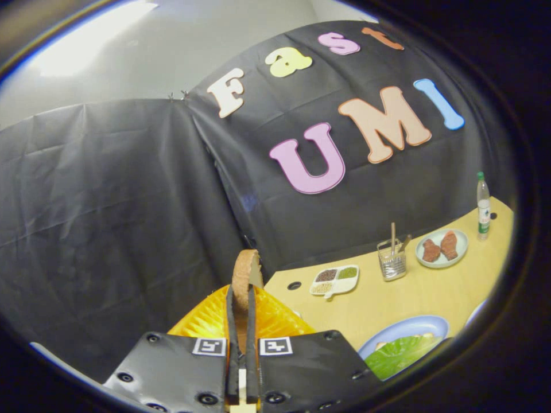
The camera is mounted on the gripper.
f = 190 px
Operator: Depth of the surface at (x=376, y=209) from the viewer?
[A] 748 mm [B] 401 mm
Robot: [A] 748 mm
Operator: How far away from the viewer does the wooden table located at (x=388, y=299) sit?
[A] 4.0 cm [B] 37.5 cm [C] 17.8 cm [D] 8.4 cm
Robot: [B] 37.5 cm
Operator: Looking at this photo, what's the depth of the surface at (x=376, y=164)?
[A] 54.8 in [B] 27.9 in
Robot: [B] 27.9 in
